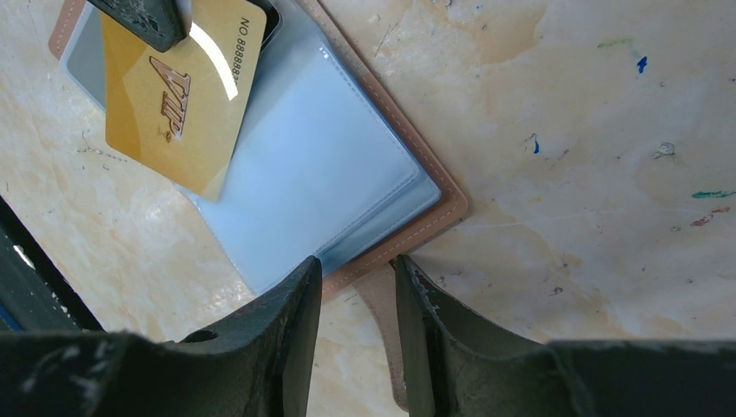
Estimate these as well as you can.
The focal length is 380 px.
In the gripper's forward direction, the gap from the tips to the orange-yellow credit card measures 41 millimeters.
Taken left-right from the claw, the orange-yellow credit card is located 64 millimeters left.
